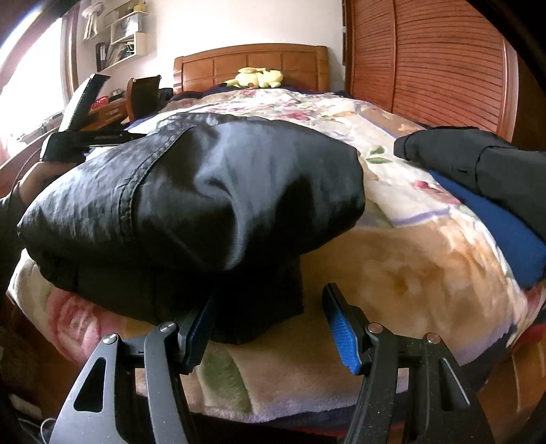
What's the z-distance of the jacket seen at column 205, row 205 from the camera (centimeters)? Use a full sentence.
The jacket seen at column 205, row 205 is at a depth of 7.5 cm.

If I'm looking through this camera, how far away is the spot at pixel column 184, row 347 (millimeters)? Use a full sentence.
The range from the camera to the spot at pixel column 184, row 347 is 64 mm.

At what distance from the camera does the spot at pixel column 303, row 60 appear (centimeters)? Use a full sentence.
The depth of the spot at pixel column 303, row 60 is 147.7 cm.

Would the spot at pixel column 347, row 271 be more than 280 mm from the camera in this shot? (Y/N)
N

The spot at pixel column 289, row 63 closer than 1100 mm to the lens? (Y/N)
N

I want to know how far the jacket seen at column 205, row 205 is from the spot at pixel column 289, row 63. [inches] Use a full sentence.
The distance of the jacket seen at column 205, row 205 from the spot at pixel column 289, row 63 is about 81.1 in.

